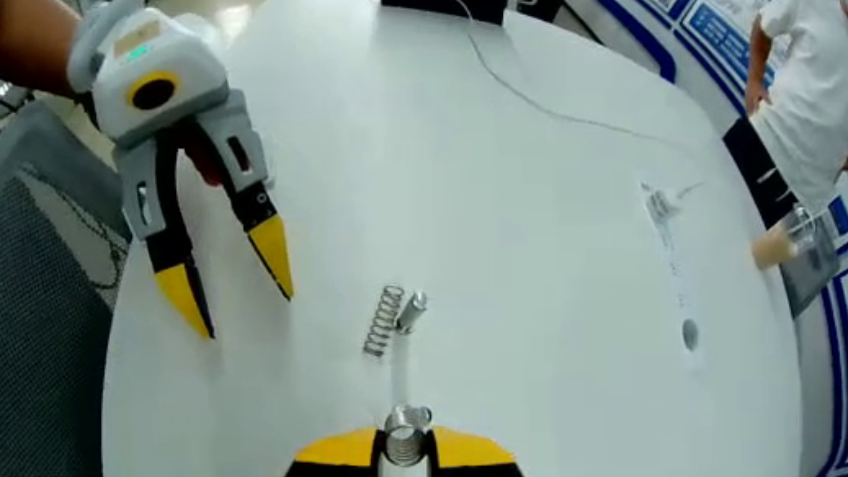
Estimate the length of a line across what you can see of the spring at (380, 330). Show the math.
True size ≈ 5.5 cm
Opposite edges: (372, 355), (395, 287)
Size in the image = √((395 − 372)² + (355 − 287)²) = 72 px
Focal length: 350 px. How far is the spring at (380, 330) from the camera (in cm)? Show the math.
Depth = focal length × true size / size in the image = 350 × 5.5 / 72 = 26.7 cm
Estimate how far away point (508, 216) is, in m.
0.316
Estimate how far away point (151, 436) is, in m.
0.180
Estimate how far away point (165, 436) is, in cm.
18.4
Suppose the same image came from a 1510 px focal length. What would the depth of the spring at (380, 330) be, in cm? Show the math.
Depth = focal length × true size / size in the image = 1510 × 5.5 / 72 = 115.3 cm
